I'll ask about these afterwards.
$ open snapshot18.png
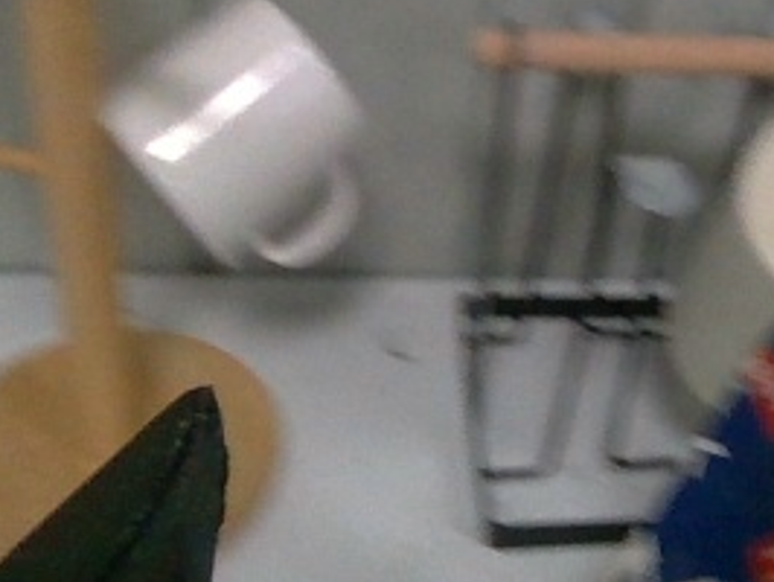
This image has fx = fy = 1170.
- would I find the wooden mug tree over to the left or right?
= left
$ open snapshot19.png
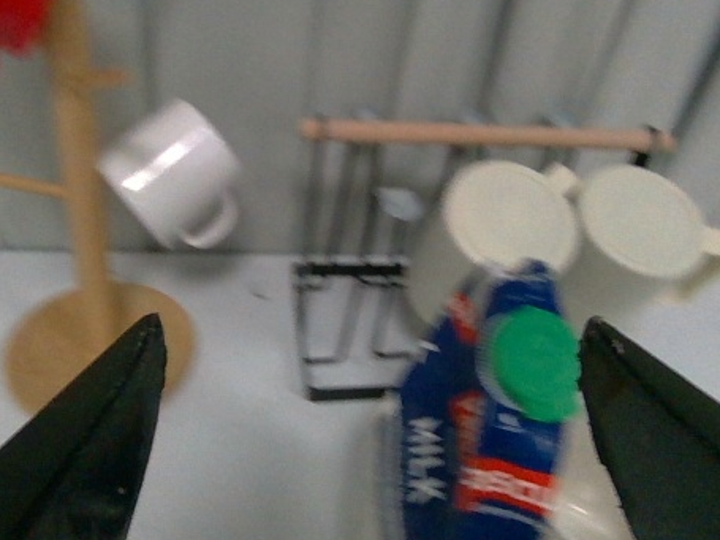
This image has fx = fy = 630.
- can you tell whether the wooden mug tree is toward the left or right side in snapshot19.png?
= left
